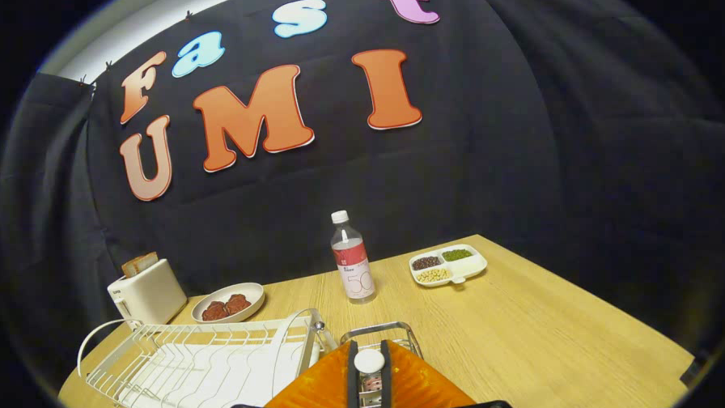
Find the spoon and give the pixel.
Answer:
[369,360]

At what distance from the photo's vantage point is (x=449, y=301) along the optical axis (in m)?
0.381

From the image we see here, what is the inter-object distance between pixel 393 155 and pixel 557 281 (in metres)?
0.518

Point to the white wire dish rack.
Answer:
(197, 370)

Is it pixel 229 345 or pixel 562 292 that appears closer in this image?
pixel 562 292

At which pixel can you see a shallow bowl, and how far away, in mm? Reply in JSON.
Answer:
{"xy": [228, 303], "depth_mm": 510}

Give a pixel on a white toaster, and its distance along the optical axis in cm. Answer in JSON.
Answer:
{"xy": [145, 293], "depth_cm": 42.6}

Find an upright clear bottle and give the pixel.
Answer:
(351, 257)

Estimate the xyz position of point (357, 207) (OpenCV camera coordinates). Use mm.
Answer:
(-14, 11, 705)

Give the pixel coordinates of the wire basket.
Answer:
(382, 331)

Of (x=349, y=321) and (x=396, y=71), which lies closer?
(x=349, y=321)

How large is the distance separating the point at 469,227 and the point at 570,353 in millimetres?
558

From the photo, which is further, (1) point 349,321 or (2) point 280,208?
(2) point 280,208

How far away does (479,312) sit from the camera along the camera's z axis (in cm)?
32.9

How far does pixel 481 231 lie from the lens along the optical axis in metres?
0.722

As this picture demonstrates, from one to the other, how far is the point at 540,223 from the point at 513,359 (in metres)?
0.654

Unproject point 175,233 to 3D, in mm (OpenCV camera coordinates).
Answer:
(-615, 89, 712)

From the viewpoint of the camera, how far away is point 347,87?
668 millimetres

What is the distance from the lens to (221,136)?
0.678 metres

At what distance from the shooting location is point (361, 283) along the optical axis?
434 millimetres

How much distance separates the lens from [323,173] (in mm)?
693

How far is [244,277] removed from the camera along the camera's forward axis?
72.6cm

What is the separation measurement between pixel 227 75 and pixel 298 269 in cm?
72.4
